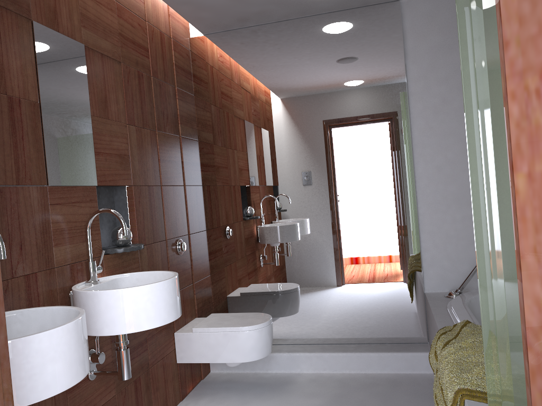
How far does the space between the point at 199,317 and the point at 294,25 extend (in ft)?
6.64

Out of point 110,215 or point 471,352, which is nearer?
point 471,352

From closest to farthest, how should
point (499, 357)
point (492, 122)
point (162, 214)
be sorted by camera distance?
point (492, 122) → point (499, 357) → point (162, 214)

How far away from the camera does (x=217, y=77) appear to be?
10.7ft

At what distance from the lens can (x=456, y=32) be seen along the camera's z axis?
2912 mm

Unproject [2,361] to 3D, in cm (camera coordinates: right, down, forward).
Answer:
(-41, 24, 72)

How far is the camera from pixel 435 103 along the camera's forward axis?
116 inches

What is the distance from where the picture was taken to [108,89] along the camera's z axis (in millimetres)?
2275

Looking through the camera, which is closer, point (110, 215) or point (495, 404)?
point (495, 404)

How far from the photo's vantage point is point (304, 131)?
3.14 metres

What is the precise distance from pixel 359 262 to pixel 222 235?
961mm

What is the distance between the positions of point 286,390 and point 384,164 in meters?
1.52

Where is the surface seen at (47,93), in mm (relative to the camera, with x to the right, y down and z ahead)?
(-876, -431, 1843)

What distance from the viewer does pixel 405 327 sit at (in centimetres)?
303

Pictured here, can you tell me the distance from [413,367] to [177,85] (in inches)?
90.8

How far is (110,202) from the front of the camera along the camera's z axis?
7.93ft

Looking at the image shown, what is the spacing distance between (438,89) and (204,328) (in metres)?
2.04

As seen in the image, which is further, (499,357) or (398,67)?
(398,67)

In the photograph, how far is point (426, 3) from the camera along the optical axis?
2946mm

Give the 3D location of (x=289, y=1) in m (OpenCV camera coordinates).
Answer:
(0.11, -1.22, 2.84)

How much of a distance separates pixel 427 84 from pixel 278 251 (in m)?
1.45

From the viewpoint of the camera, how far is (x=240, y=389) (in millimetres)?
2855

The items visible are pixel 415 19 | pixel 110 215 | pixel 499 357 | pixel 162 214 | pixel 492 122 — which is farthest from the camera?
pixel 415 19
